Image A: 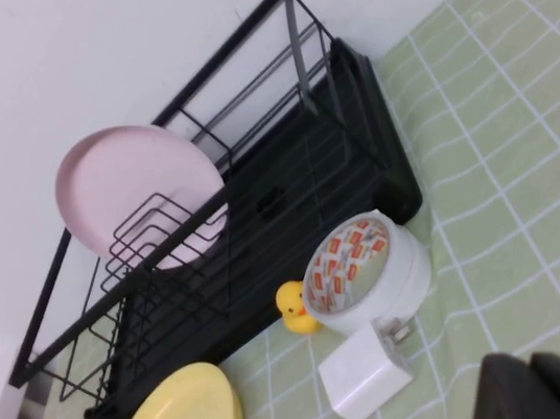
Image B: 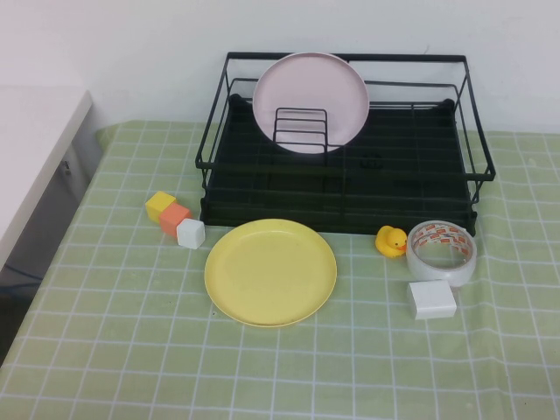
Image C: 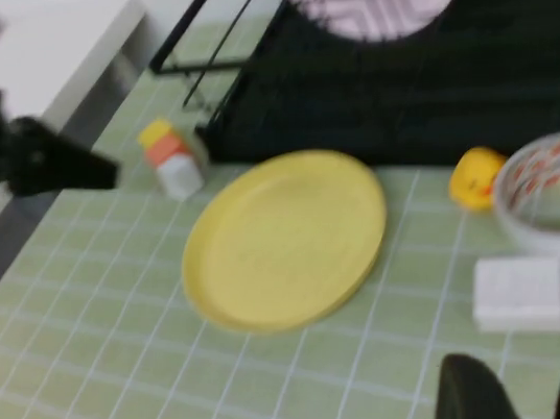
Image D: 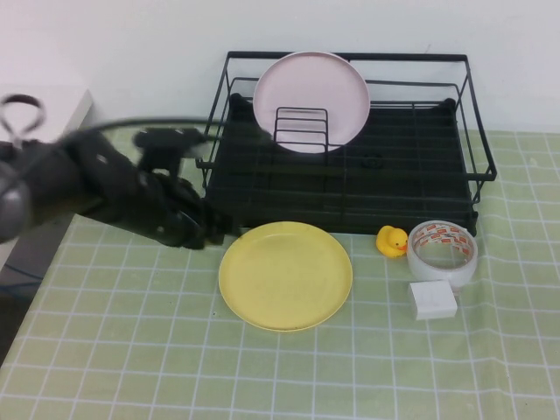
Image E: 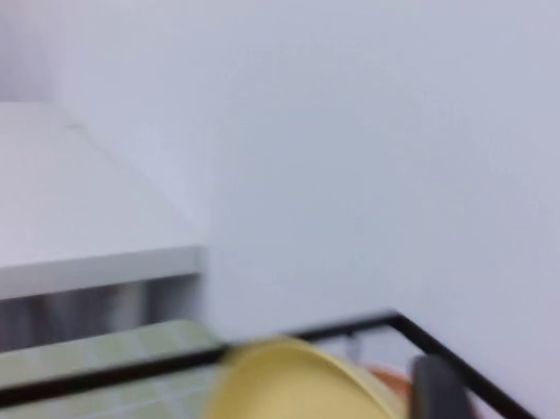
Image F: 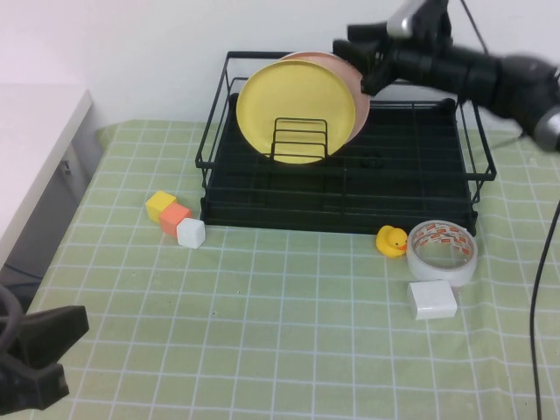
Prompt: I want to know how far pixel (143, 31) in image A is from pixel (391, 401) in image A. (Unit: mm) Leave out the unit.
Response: 444

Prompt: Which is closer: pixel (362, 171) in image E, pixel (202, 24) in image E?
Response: pixel (362, 171) in image E

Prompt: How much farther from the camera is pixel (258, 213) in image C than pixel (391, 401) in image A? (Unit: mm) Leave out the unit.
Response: 183

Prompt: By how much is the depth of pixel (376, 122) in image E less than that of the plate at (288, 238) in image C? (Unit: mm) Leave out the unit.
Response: 149

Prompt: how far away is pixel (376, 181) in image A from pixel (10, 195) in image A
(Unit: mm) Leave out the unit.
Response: 516

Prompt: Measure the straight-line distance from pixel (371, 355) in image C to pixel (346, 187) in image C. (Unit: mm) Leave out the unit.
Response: 156

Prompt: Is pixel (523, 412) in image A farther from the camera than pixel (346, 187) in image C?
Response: no

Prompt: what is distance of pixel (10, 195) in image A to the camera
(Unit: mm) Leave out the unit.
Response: 778

